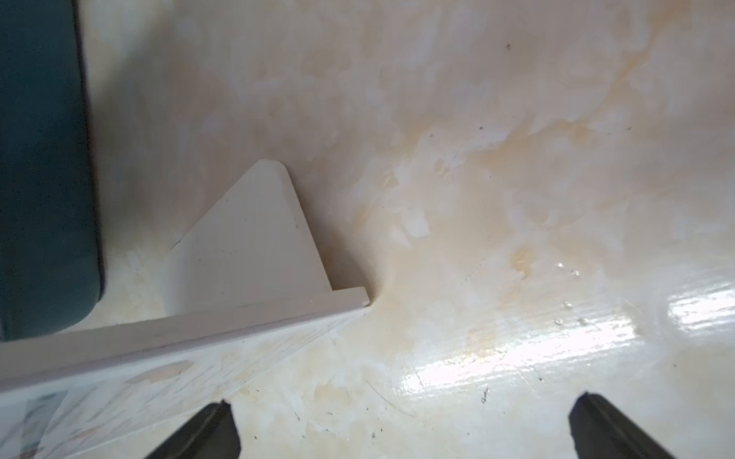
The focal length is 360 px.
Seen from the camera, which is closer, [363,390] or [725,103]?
[725,103]

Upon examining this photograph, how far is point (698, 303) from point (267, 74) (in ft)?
0.814

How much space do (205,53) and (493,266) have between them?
221mm

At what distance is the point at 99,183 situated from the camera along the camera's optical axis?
1.073ft

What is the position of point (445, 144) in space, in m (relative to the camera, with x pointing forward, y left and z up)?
(0.179, -0.040, 0.041)

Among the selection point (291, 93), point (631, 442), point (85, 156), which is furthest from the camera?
point (85, 156)

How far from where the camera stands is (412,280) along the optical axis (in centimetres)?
20.3

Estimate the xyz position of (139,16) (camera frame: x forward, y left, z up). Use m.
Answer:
(0.267, 0.159, 0.141)

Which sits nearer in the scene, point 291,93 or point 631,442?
point 631,442

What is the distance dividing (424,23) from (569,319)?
0.153 m

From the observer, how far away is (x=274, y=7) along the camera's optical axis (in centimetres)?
21.3

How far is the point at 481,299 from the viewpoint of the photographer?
7.29 inches

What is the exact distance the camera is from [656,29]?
12.9 centimetres

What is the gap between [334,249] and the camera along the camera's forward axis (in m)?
0.224

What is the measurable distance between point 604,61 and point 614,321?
0.108 meters

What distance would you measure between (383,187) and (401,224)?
0.022m

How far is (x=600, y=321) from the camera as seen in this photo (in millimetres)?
158

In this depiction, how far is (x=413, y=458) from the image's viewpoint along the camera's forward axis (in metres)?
0.225

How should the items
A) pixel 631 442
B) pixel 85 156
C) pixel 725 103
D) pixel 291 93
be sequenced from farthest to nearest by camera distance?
pixel 85 156 > pixel 291 93 > pixel 725 103 > pixel 631 442

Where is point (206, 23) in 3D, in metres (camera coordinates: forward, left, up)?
(0.240, 0.102, 0.124)

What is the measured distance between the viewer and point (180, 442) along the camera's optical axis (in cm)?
8.0

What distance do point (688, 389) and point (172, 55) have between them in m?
0.346
